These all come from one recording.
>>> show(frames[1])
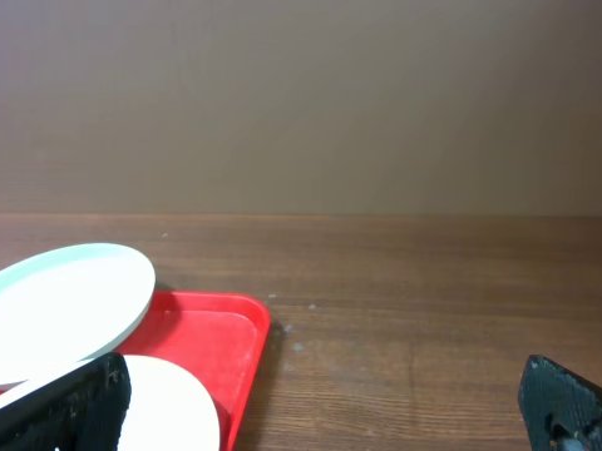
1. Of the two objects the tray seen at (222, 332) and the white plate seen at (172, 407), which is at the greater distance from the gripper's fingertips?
The tray.
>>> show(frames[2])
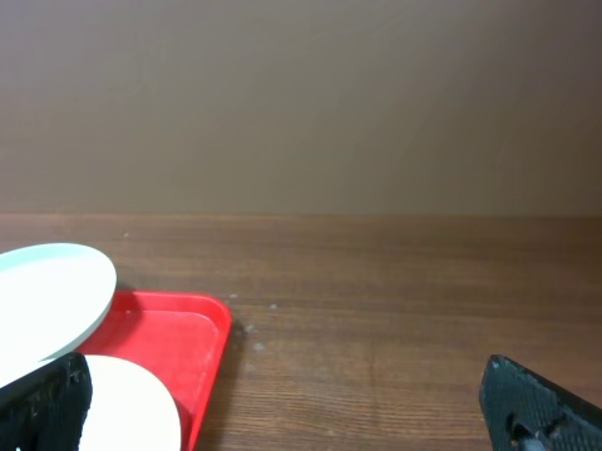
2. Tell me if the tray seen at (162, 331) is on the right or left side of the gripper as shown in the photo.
Left.
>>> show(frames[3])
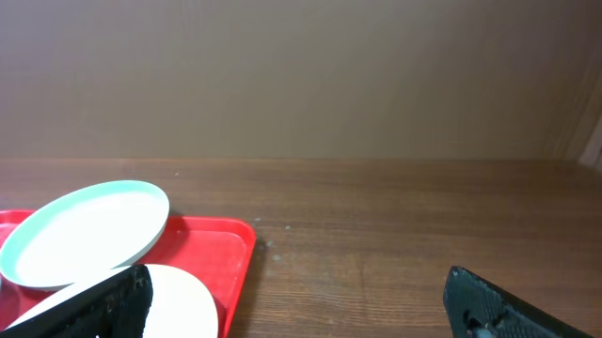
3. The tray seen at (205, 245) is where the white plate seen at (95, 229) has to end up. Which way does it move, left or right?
Right.
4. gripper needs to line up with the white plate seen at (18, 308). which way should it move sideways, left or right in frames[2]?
Left.
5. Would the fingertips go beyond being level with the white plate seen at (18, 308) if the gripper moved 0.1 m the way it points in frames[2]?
No.
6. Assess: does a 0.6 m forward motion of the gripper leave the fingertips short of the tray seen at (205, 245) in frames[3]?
No.
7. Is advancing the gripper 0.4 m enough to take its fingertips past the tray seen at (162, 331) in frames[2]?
Yes.
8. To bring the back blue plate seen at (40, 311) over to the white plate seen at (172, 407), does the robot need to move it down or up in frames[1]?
Down.
